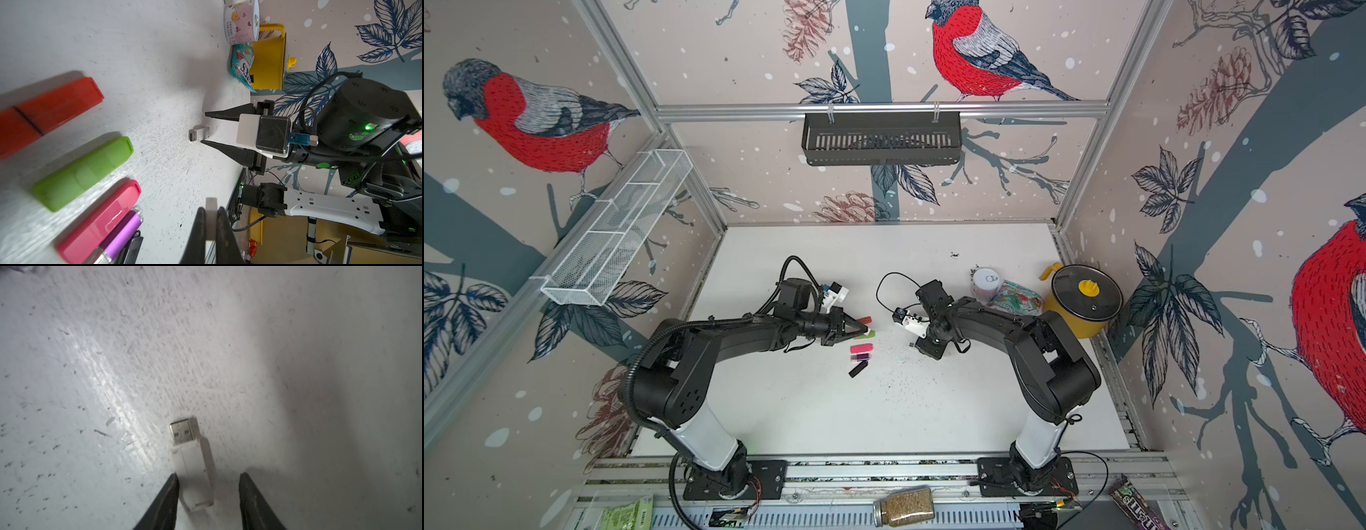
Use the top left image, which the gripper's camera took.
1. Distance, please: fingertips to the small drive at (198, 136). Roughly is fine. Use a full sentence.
The small drive at (198, 136) is located 15 cm from the end effector's fingertips.
